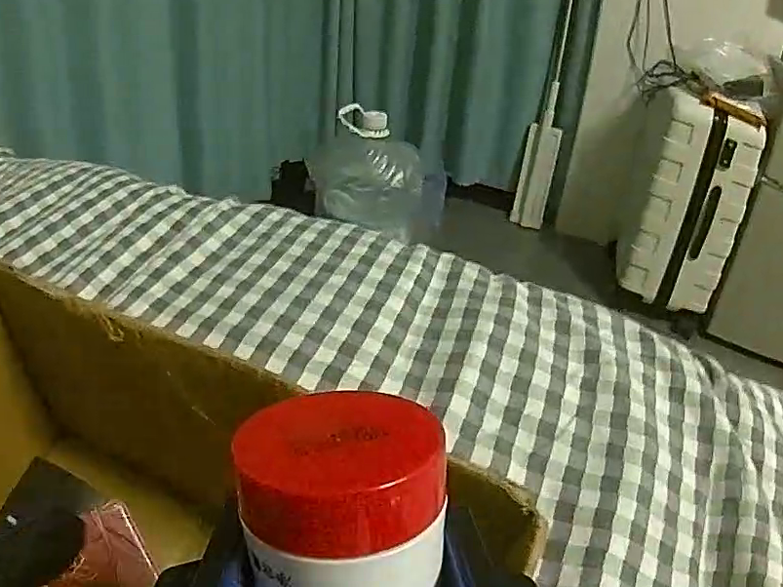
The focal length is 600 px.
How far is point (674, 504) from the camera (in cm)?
25.6
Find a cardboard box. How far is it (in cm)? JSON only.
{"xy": [31, 370], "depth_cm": 23.7}
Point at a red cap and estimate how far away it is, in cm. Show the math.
Position in the image: (339, 471)
Edges: (237, 488), (445, 461)
Size in the image = sqrt((445 - 237)^2 + (488 - 461)^2) = 210 px
Actual size: about 3.3 cm
Depth = focal length * actual size / size in the image = 600 * 3.3 / 210 = 9.4 cm
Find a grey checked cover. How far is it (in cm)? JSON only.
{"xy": [719, 515], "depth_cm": 25.0}
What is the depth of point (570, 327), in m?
0.337
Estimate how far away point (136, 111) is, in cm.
129.7
